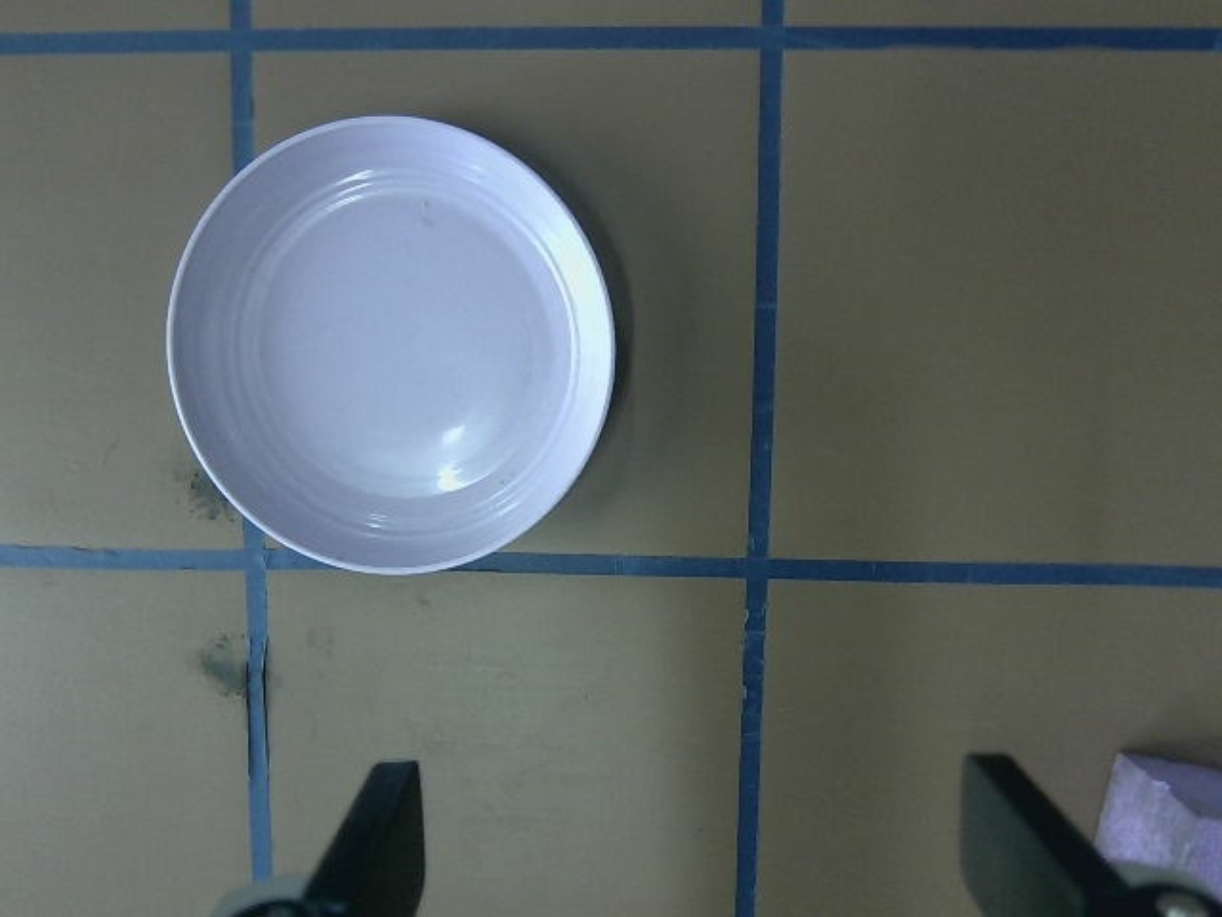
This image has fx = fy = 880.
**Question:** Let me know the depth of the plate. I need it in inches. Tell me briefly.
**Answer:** Maybe 16.1in.

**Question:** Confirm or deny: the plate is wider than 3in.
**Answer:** Yes

